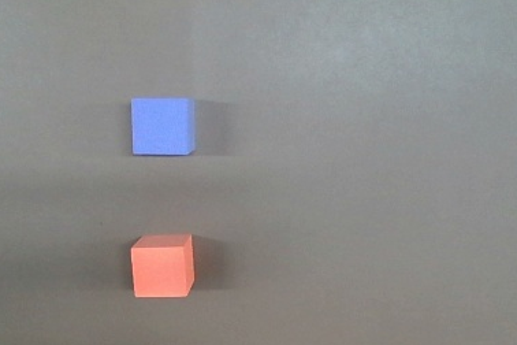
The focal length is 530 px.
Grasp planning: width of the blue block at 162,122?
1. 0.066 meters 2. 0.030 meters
1

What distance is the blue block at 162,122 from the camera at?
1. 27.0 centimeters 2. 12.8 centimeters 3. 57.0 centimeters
3

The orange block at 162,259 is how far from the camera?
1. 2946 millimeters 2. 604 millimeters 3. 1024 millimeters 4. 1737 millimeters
2

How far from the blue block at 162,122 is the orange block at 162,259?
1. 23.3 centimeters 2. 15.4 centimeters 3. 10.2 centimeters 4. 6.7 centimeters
2

